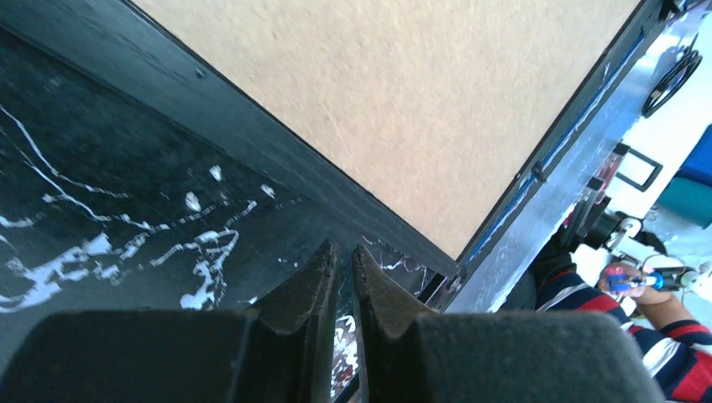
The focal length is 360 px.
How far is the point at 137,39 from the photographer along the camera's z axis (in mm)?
73

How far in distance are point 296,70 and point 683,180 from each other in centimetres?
272.0

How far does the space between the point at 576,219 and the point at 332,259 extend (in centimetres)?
107.3

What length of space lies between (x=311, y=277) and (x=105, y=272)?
0.199 ft

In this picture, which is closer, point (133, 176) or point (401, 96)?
point (133, 176)

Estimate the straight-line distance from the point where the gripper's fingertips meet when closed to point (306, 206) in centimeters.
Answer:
2.4

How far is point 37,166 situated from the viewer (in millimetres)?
81

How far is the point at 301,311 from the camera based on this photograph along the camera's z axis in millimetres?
79

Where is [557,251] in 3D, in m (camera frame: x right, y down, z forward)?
(0.656, 0.147, 1.140)

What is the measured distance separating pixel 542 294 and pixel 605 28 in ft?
3.31

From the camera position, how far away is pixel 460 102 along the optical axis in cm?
18.1

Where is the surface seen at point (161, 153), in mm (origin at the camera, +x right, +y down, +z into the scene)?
(-51, -14, 99)

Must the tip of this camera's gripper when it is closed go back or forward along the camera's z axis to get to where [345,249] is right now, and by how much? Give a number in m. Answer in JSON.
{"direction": "forward", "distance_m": 0.046}

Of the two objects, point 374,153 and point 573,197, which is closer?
point 374,153

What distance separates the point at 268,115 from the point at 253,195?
3.5cm

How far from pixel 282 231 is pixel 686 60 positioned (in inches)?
39.05

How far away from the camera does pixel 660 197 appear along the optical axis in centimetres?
204.6

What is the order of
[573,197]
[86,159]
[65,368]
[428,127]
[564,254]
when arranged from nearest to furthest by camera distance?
[65,368]
[86,159]
[428,127]
[573,197]
[564,254]

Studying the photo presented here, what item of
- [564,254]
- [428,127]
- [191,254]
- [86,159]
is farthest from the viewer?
[564,254]

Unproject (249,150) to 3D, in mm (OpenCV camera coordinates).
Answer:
(-30, -16, 109)

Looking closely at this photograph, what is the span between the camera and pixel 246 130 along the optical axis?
10.3 cm

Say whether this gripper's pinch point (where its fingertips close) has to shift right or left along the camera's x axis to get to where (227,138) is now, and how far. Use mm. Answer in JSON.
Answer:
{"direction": "left", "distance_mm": 32}

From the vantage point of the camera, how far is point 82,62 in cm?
7.1

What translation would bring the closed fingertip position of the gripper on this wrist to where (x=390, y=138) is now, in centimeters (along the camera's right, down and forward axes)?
(2.0, -4.6, 0.7)

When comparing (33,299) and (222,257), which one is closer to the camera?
(33,299)

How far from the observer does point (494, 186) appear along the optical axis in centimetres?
29.0

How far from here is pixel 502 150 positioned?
0.846ft
